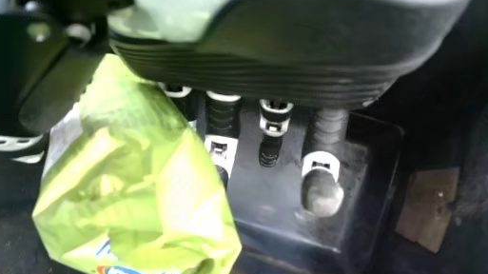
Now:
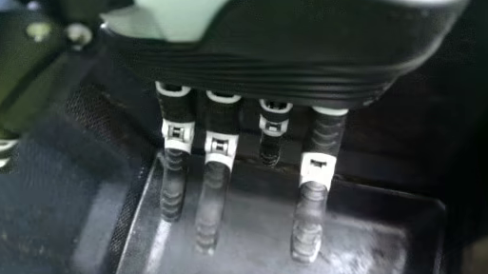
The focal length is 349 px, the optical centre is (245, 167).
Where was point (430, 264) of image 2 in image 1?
[386, 179]
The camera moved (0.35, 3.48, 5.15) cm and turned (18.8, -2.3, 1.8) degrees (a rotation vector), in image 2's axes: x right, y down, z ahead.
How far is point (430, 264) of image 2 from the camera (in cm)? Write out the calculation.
In image 1: (386, 179)
Lens distortion: too large to triangulate
Depth by eye ≈ 27.1 cm
